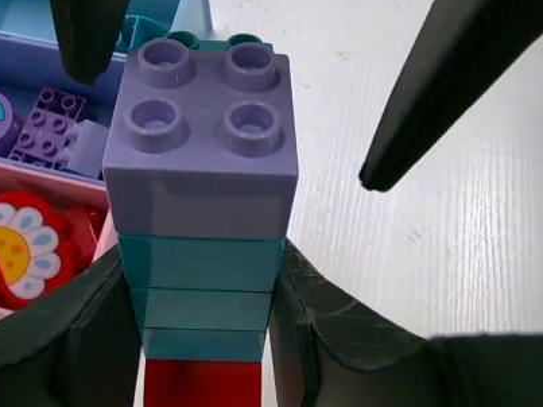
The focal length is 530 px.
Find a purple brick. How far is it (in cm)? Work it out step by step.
Location: (201, 163)
Opposite edges: (109, 136), (295, 143)
Size in pixels = sqrt((295 - 109)^2 + (143 - 136)^2) = 186 px
Real size ≈ 3.1 cm
Depth = focal length * real size / size in pixels = 530 * 3.1 / 186 = 8.8 cm
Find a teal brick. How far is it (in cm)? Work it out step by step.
Location: (156, 262)
Opposite edges: (123, 261), (279, 266)
Size in pixels = sqrt((279 - 123)^2 + (266 - 261)^2) = 156 px
Real size ≈ 3.2 cm
Depth = focal length * real size / size in pixels = 530 * 3.2 / 156 = 10.9 cm
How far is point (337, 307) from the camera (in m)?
0.090
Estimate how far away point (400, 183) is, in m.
0.333
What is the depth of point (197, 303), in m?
0.119
